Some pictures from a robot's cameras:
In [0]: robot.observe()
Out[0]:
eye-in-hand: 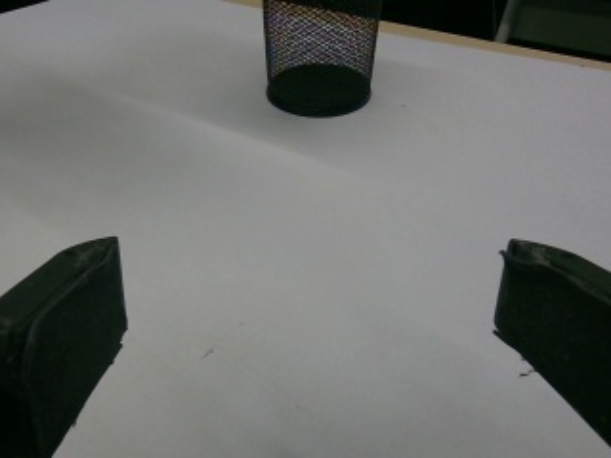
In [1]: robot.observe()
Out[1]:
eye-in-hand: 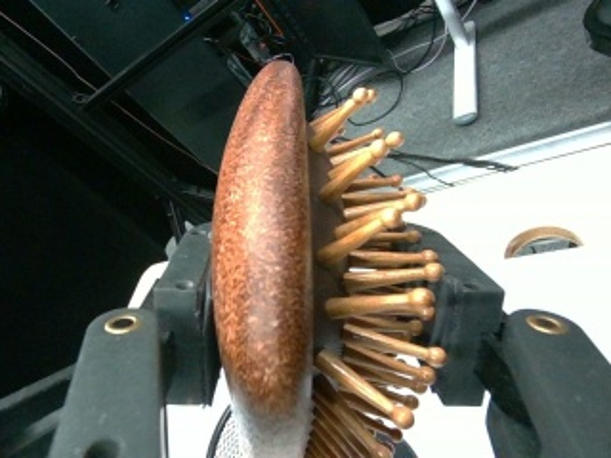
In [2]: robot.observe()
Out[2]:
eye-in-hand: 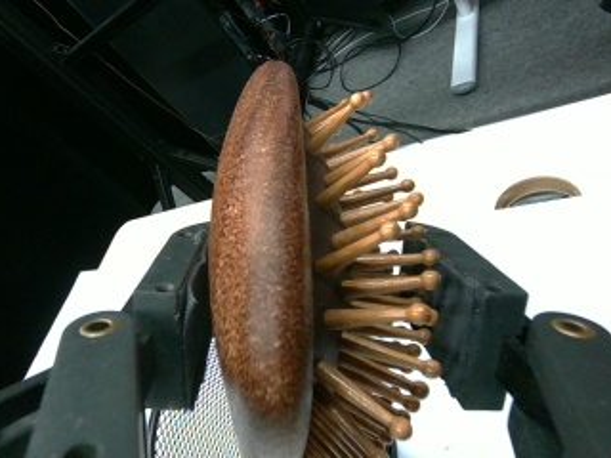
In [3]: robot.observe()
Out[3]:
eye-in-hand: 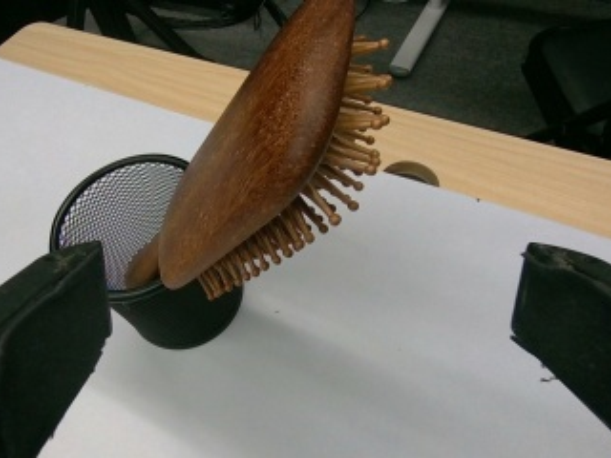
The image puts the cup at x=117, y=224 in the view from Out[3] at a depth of 25 cm.
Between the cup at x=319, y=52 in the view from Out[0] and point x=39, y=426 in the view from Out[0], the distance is 27 cm.
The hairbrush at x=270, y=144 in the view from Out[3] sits 10 cm from the camera.
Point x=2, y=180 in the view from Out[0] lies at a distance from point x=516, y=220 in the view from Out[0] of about 30 cm.
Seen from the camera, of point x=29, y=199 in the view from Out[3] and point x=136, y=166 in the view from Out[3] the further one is point x=29, y=199 in the view from Out[3].
